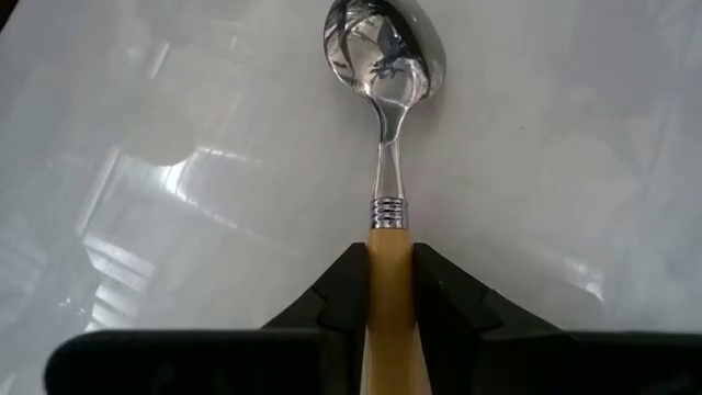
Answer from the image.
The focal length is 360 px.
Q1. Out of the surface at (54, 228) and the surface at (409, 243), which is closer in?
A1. the surface at (409, 243)

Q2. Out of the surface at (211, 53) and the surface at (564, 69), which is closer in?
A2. the surface at (564, 69)

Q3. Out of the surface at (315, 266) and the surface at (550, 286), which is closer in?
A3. the surface at (550, 286)

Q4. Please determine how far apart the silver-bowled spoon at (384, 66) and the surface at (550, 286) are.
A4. about 74 mm

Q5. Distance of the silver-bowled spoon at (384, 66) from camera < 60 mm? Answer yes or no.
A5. no

